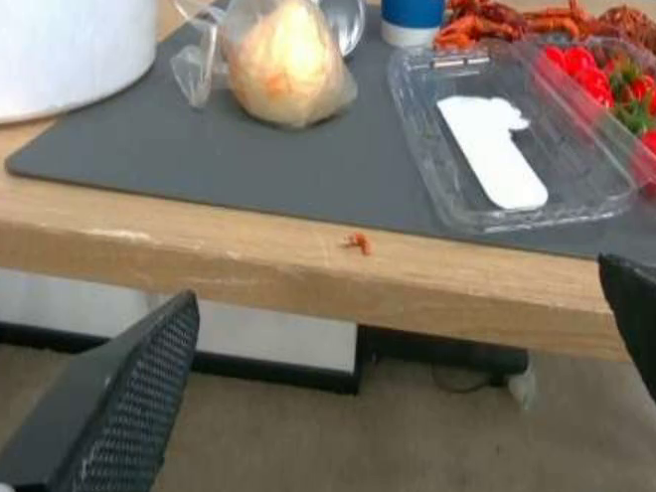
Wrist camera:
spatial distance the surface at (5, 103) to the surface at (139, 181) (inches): 4.1
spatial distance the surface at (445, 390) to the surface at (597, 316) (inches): 40.8
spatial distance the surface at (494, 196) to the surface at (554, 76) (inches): 4.6
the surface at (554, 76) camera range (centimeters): 33.1
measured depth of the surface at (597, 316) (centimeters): 20.3
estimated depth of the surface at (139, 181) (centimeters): 26.7
